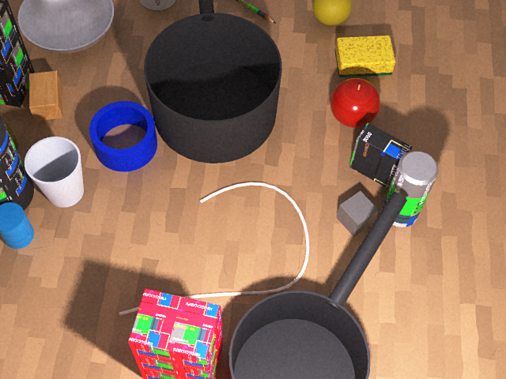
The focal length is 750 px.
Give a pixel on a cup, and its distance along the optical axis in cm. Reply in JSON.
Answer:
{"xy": [54, 167], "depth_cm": 109.9}

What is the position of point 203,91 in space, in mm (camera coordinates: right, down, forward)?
(-79, -157, 1201)

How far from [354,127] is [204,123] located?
25.2 cm

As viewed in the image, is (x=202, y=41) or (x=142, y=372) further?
(x=202, y=41)

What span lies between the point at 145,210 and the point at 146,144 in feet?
0.319

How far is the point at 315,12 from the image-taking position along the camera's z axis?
1253mm

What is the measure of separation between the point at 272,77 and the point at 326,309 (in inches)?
15.39

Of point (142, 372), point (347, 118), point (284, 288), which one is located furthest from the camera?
point (347, 118)

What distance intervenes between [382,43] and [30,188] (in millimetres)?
596

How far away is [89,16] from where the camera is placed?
127.1cm

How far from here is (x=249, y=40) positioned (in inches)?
45.72

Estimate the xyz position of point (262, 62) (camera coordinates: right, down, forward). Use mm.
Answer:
(14, -199, 1177)

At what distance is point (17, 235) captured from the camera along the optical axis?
1.034 m

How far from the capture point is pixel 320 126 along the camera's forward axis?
117.7 centimetres

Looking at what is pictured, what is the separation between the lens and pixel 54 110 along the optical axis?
1.156 m

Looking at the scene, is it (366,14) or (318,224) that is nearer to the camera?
(318,224)

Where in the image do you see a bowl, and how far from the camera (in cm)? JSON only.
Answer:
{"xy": [65, 23], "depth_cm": 126.4}

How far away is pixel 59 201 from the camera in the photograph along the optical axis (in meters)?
1.077

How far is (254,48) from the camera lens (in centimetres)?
116.7
